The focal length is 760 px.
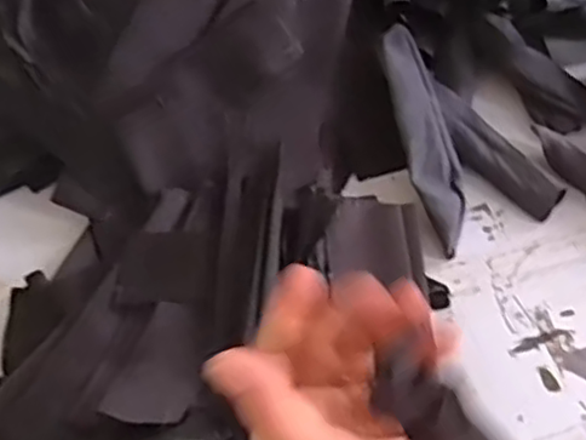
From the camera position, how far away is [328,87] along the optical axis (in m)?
0.589

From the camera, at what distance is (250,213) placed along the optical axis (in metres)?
0.531

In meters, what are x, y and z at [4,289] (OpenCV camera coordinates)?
(-0.198, 0.048, 0.577)

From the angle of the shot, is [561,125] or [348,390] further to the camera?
[561,125]

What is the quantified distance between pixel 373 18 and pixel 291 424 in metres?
0.391

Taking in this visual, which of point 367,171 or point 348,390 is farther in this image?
point 367,171

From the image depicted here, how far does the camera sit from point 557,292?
49.0 cm

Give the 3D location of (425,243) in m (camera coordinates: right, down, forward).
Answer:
(0.093, 0.016, 0.526)

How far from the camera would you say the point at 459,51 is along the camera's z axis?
2.036 feet

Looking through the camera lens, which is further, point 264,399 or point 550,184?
point 550,184

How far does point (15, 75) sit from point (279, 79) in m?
0.194

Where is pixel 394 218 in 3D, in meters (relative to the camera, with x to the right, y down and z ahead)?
(0.071, -0.001, 0.524)

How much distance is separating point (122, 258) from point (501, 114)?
30.4 cm

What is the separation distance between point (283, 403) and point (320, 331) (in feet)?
0.190

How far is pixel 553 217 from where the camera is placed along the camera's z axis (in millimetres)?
524

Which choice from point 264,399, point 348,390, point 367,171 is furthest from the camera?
point 367,171

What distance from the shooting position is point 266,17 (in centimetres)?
59.2

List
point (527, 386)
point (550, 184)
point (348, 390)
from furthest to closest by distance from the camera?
point (550, 184) → point (527, 386) → point (348, 390)

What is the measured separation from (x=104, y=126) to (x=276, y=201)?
15.3cm

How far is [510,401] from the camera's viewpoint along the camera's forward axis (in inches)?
17.77

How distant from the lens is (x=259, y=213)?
52.8 cm

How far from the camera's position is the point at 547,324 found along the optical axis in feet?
1.569

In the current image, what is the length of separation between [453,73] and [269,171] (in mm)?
177
